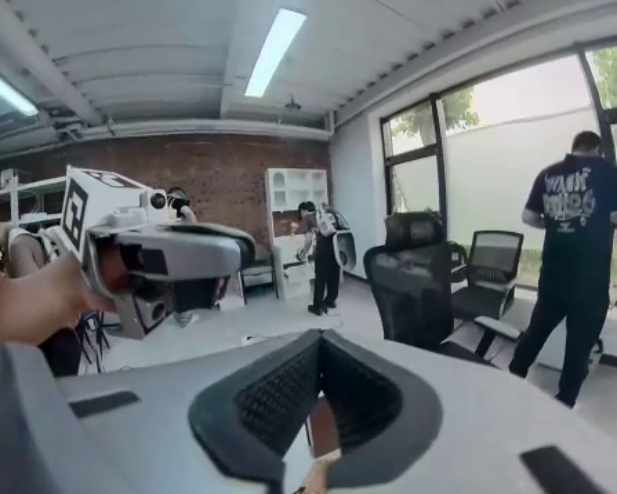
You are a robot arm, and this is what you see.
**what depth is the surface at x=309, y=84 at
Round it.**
231 cm

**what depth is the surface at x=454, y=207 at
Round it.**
210 cm

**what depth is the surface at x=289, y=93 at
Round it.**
249 cm

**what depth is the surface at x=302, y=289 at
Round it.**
311 cm

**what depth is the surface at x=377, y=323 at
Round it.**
218 cm

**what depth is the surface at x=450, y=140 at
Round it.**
197 cm

